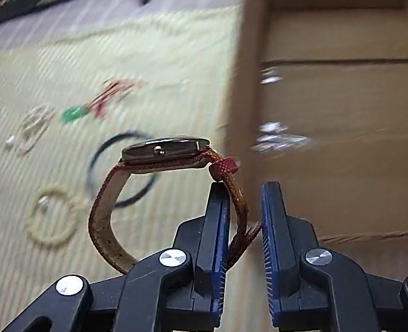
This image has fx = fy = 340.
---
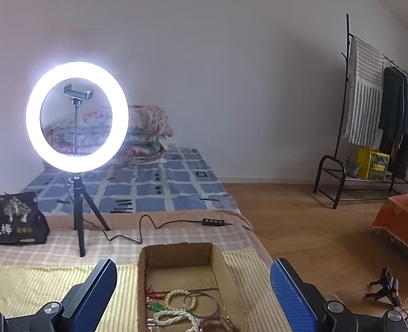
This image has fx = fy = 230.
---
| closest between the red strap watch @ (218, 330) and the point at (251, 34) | The red strap watch @ (218, 330). |
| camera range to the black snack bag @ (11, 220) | 18.0 in. |
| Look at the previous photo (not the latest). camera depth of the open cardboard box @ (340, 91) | 10.1 in. |
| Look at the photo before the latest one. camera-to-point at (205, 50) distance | 12.8 in. |
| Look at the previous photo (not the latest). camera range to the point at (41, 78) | 14.9 in. |
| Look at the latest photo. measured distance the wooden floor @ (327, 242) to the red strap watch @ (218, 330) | 44.3 in. |
